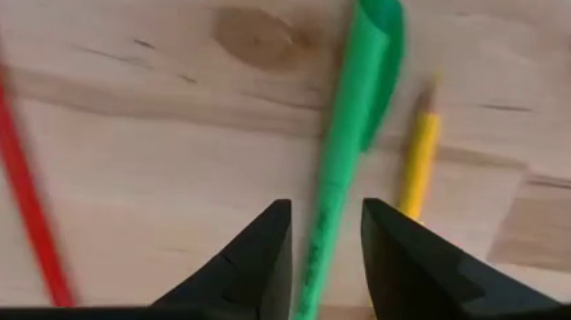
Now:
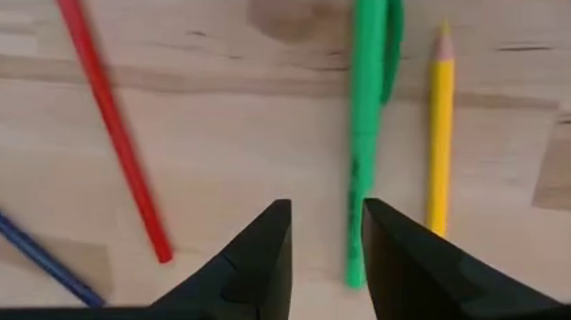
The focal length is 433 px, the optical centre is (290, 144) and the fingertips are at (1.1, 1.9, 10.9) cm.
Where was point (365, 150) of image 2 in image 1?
[336, 199]
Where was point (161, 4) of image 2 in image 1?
out of view
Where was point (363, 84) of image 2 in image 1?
[345, 126]
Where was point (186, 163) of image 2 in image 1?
[105, 199]
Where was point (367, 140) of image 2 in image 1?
[340, 187]
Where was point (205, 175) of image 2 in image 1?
[129, 214]
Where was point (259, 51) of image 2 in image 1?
[220, 74]
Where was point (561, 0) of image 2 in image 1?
[546, 65]
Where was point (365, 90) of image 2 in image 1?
[348, 134]
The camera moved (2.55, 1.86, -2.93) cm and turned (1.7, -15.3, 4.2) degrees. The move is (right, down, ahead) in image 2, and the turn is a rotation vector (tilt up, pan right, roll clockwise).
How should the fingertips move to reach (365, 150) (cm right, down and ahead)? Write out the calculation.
In image 1: (336, 199)
Lens distortion: small
Corrected for the turn = (336, 199) rotated by (-1.7, 15.3, -4.2) degrees = (465, 208)
Parallax in x = 465 - 365 = 100 px
Pixels from centre = 465 - 290 = 175 px
Depth = (focal length × move right - pixels from centre × move ahead) / parallax = (433 × 2.55 - 175 × (-2.93)) / 100 = (1104.15 - (-512.75)) / 100 = 1616.9 / 100 = 16.2 cm
Right of the camera = (x - centre x) × depth / focal length = (365 - 290) × 16.2 / 433 = 2.8 cm
Down from the camera = (y - centre y) × depth / focal length = (150 - 144) × 16.2 / 433 = 0.2 cm
Offset = (right, down, depth) - fingertips = (2.8, 0.2, 16.2) - (1.1, 1.9, 10.9) = (1.7, -1.7, 5.3) cm
If I closed now, would that point be between the fingertips? no
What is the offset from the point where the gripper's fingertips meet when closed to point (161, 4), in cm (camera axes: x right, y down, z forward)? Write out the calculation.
In image 1: out of view, so can't triangulate
Estimated depth ≈ 16.5 cm
Right of the camera = (x - centre x) × depth / focal length = (161 - 290) × 16.5 / 433 = -4.9 cm
Down from the camera = (y - centre y) × depth / focal length = (4 - 144) × 16.5 / 433 = -5.3 cm
Offset = (right, down, depth) - fingertips = (-4.9, -5.3, 16.5) - (1.1, 1.9, 10.9) = (-6.0, -7.2, 5.6) cm
If I closed now, would that point be between the fingertips? no
